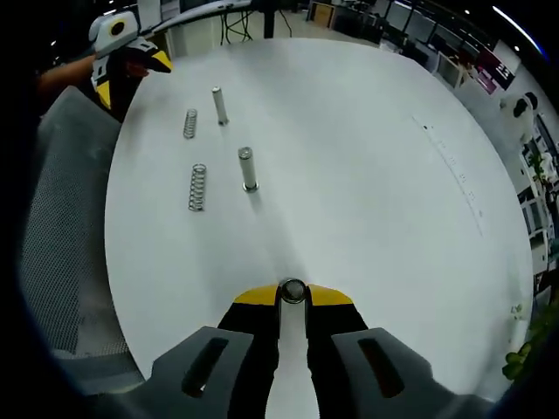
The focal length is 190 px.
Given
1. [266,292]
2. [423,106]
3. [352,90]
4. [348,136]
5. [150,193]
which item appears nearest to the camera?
[266,292]

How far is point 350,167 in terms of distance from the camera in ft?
0.710

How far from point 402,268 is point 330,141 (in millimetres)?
181

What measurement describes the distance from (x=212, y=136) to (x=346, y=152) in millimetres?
178

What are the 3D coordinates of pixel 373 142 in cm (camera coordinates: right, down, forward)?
(12.8, -9.5, 24.0)

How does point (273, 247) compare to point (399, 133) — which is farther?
point (399, 133)

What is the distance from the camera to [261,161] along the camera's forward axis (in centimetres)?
20.9

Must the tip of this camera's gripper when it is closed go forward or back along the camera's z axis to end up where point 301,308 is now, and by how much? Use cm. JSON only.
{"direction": "forward", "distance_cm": 2.4}

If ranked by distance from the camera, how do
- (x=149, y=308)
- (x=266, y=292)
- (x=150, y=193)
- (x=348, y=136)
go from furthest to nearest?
(x=348, y=136)
(x=150, y=193)
(x=149, y=308)
(x=266, y=292)

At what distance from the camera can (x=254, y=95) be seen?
263 millimetres

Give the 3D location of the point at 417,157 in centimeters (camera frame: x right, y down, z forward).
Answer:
(21.7, -8.2, 24.3)

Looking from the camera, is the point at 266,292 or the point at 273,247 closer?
the point at 266,292

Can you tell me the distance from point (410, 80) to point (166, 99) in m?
0.695

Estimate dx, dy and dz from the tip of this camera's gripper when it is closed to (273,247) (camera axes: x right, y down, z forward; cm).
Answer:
(-1.6, -2.4, 4.5)

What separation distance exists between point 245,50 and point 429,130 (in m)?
0.499

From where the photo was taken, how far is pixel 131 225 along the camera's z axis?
163mm

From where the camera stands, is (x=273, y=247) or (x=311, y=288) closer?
(x=311, y=288)

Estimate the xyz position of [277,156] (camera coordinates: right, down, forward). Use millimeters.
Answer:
(-11, -60, 213)

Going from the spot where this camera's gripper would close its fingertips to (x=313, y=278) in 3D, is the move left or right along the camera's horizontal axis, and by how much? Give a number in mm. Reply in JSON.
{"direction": "right", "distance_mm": 21}

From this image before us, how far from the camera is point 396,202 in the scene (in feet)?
0.664

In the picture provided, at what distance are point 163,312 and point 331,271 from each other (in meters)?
0.174

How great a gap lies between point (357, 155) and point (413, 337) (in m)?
0.243

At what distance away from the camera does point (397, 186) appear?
0.213 meters

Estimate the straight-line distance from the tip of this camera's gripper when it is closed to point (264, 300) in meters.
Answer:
0.042

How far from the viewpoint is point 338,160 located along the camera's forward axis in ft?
0.719

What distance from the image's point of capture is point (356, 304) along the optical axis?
15.3 centimetres

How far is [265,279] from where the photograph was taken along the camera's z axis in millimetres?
158
